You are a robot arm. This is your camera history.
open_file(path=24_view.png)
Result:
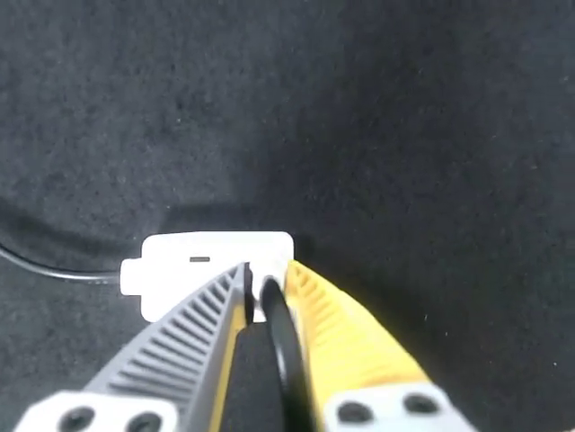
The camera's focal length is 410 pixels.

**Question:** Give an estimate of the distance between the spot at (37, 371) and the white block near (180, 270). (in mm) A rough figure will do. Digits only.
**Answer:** 60

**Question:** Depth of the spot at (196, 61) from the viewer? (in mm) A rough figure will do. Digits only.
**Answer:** 112

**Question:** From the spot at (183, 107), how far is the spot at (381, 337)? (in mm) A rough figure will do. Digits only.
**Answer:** 80

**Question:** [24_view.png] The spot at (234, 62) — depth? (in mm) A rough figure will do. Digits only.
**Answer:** 113

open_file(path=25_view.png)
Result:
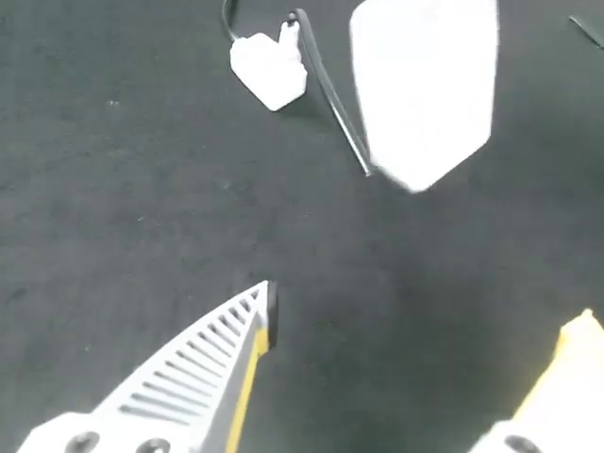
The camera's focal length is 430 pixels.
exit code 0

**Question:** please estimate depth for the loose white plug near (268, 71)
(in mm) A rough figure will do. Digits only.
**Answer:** 267

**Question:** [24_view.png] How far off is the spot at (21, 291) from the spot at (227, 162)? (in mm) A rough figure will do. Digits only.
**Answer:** 76

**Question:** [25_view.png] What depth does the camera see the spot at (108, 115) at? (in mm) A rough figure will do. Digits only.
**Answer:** 266

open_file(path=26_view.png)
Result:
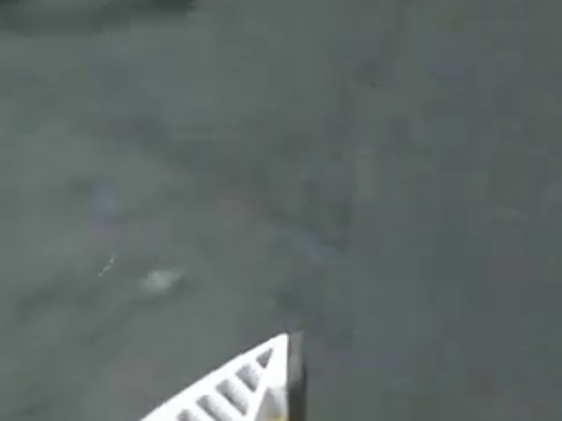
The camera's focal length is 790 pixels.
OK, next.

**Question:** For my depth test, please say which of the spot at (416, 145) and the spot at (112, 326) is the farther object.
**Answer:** spot at (416, 145)

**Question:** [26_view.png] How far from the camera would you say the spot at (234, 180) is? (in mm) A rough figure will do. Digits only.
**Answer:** 225

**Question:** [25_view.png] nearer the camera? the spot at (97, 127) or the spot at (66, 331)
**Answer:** spot at (66, 331)

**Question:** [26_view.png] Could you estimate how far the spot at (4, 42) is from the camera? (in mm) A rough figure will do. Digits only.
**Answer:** 243

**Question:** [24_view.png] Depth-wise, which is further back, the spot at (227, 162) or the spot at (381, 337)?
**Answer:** spot at (227, 162)

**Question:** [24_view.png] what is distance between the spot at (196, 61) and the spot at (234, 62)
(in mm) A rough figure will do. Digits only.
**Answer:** 10

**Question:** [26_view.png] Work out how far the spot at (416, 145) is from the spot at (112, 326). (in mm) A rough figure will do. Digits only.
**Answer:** 104

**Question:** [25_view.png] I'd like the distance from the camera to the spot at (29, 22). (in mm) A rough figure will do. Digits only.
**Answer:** 297

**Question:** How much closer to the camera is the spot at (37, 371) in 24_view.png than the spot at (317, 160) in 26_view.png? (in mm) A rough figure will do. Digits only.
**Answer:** 98

